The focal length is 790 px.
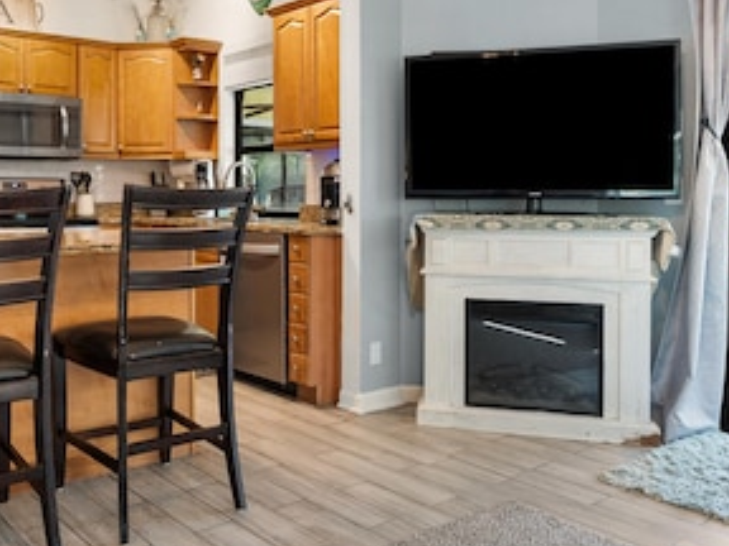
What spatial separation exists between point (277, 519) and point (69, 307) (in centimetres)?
108

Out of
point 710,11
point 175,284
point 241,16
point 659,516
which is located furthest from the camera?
point 241,16

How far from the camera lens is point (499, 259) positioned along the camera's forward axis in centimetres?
387

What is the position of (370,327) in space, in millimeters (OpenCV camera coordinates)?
(8, 269, 4204)

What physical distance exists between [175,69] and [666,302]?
12.1 feet

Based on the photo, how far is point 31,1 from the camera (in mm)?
5485

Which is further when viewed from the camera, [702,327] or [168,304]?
[702,327]

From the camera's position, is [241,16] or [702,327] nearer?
[702,327]

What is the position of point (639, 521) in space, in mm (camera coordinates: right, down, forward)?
(894, 823, 2968)

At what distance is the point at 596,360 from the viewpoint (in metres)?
3.86

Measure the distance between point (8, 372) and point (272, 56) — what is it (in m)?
3.63

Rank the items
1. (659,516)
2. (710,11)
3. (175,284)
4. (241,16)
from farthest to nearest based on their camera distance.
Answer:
1. (241,16)
2. (710,11)
3. (659,516)
4. (175,284)

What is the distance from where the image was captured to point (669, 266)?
164 inches

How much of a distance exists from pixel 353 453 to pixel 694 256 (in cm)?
178

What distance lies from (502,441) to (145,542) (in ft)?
5.95

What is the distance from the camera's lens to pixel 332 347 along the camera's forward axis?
4.31m

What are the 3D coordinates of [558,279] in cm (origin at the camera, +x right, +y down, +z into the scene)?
(85, 1, 383)

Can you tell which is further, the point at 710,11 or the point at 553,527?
the point at 710,11

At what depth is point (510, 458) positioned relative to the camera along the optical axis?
3556mm

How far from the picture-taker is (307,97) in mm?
4724

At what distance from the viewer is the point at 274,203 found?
5.56m

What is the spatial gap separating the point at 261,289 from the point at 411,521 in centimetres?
192

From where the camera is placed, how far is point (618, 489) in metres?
3.26
